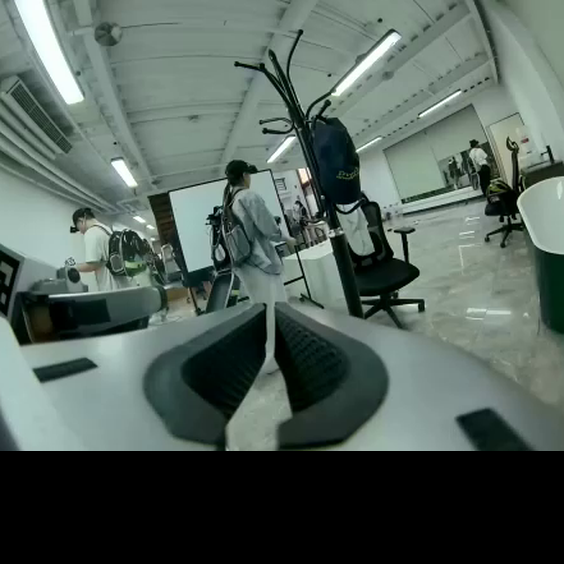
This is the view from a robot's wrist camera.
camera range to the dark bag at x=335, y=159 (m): 0.53
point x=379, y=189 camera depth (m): 5.51
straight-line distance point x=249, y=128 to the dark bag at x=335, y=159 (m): 3.42
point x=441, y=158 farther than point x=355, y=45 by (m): 2.44
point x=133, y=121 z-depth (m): 2.04
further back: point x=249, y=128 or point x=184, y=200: point x=249, y=128
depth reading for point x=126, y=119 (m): 1.87
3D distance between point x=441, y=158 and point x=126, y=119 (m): 6.92
